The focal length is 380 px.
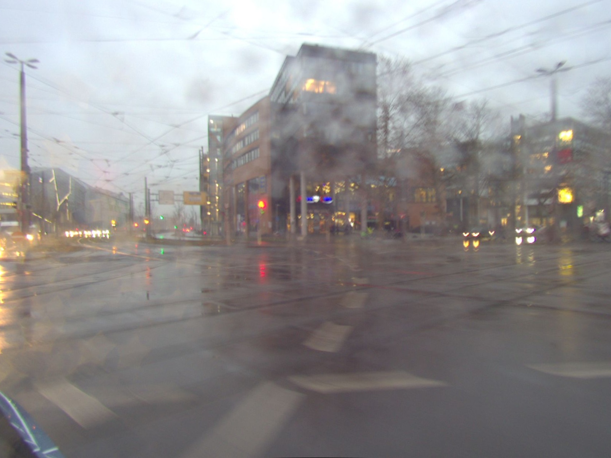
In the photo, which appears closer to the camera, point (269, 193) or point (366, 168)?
point (366, 168)

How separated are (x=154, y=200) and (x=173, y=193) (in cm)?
303

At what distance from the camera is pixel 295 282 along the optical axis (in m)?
9.99

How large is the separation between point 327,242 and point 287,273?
2799cm

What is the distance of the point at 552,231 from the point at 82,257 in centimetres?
3584

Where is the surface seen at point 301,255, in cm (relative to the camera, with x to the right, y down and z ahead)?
(-19, 132, 1922)

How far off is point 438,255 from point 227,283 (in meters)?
11.2

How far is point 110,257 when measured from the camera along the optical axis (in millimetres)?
20409

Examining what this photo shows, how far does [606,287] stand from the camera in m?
8.03

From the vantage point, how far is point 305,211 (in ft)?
185

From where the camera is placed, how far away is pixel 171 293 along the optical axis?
199 feet

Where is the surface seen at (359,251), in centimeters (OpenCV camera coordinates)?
(307, 124, 2158)

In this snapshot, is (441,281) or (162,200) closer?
(441,281)

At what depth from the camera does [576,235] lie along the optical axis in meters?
29.4

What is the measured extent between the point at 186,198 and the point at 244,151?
54.5 ft

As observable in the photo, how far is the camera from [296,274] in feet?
39.4

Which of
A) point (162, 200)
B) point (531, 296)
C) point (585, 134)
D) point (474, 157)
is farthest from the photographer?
point (162, 200)

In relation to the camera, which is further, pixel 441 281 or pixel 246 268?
pixel 246 268

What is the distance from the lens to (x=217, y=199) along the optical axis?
209 feet

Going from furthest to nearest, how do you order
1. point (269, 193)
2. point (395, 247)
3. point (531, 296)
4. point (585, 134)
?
point (269, 193) > point (585, 134) > point (395, 247) > point (531, 296)

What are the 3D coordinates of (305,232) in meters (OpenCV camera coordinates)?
(0.06, 0.53, 56.26)

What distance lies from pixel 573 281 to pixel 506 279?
4.72 ft

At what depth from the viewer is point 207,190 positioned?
6376 centimetres
